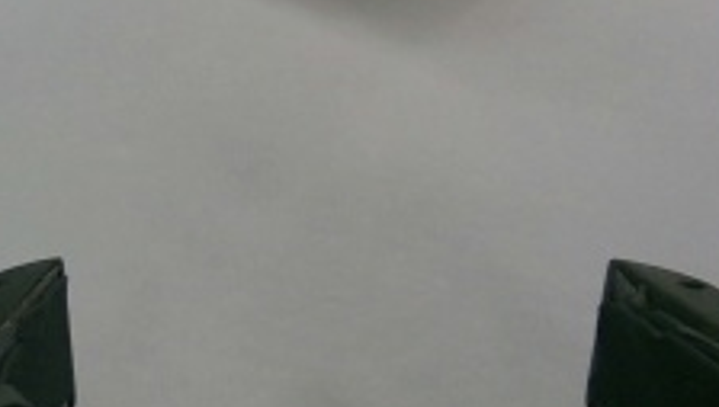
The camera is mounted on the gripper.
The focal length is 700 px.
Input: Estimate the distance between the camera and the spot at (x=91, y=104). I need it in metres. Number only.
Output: 0.190
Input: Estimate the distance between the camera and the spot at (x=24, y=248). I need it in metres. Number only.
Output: 0.157
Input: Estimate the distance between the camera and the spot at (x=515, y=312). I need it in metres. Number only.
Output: 0.160
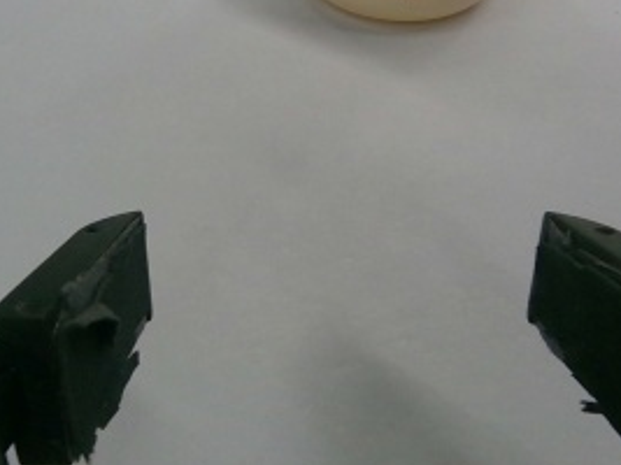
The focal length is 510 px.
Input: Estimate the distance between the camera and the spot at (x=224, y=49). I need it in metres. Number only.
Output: 0.220
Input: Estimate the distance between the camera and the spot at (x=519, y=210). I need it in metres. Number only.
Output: 0.174
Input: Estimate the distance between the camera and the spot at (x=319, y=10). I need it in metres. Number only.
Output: 0.238
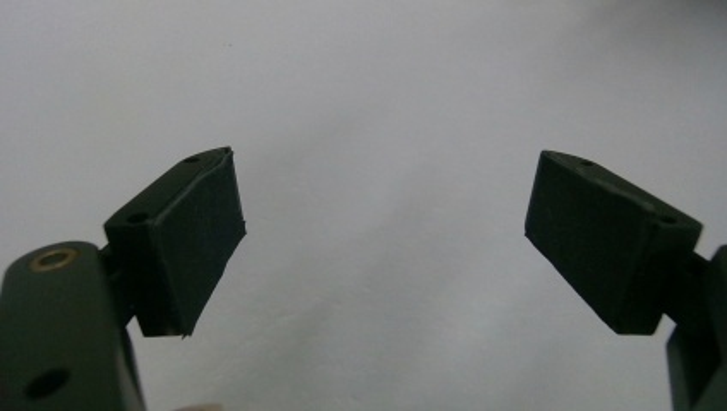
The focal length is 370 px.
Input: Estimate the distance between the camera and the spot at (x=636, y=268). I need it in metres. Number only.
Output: 0.071
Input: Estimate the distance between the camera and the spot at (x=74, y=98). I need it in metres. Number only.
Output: 0.211
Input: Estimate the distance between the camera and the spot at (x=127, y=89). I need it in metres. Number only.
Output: 0.215
